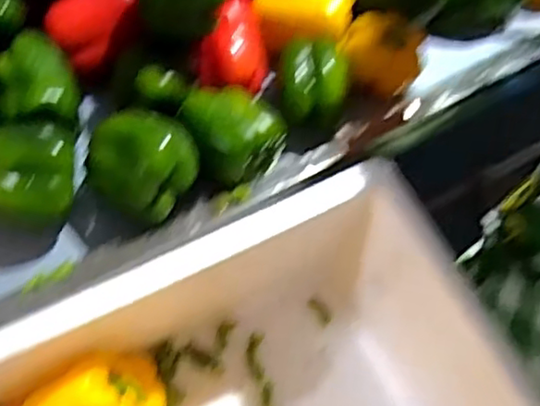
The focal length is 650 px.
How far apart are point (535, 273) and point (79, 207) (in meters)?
0.434

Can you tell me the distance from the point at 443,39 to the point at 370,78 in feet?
0.443

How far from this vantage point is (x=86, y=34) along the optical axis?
59.9cm

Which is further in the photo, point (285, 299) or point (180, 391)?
point (285, 299)

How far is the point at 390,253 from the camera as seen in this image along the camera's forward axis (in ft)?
2.026

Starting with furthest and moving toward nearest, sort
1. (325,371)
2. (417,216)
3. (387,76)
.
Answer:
1. (325,371)
2. (387,76)
3. (417,216)

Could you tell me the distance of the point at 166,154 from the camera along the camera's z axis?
542 millimetres

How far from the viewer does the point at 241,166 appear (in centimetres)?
57.8

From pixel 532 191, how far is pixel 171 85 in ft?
1.200

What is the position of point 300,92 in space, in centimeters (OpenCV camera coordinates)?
(2.8, -10.3, 61.0)

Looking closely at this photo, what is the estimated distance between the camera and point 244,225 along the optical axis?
1.833 ft

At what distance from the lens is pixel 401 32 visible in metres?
0.642

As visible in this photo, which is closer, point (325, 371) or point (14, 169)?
point (14, 169)

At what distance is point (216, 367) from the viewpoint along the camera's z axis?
71.5cm

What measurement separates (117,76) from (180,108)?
6.5 centimetres

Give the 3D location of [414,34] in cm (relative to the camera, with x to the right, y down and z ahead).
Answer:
(13.9, -16.3, 65.1)

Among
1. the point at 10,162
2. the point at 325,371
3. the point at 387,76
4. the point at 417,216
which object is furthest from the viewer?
the point at 325,371

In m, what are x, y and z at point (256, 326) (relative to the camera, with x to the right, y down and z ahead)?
(-0.016, 0.140, 0.750)

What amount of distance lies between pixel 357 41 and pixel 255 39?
10.2 centimetres

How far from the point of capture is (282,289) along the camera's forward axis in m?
0.760

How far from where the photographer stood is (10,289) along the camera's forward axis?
0.549 metres

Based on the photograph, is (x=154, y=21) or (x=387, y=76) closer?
(x=154, y=21)

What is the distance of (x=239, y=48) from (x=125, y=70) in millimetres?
110
